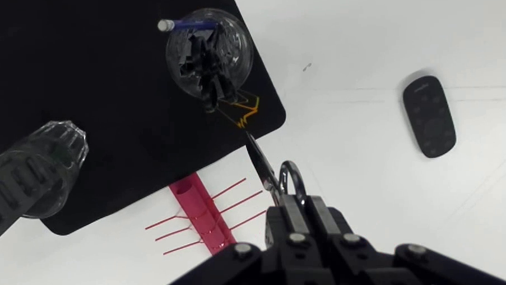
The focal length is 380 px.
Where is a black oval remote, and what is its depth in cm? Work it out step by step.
Pixel: (423, 96)
Edge pixels: (410, 123), (448, 110)
Size in the image = sqrt((448 - 410)^2 + (123 - 110)^2) = 40 px
Actual size: about 5.1 cm
Distance from the camera = focal length * actual size / size in the image = 380 * 5.1 / 40 = 48.4 cm
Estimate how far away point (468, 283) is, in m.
0.105
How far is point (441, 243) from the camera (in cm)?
61.8
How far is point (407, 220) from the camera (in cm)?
59.3
